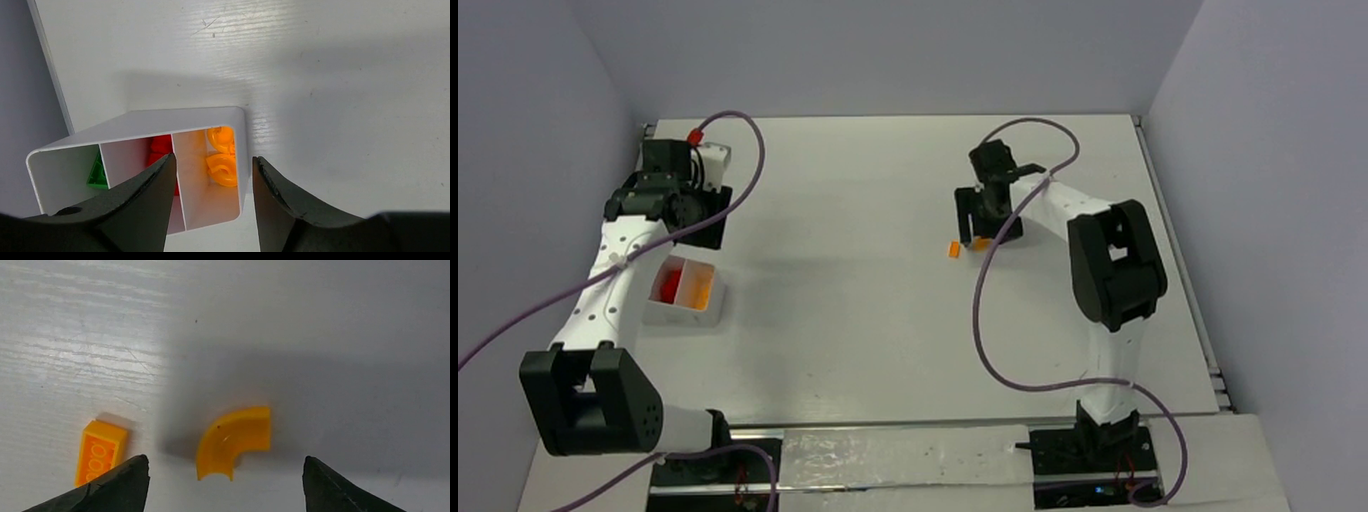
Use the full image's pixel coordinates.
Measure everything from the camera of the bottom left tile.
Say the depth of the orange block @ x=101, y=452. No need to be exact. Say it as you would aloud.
Fifteen centimetres

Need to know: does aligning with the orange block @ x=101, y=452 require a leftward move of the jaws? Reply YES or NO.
YES

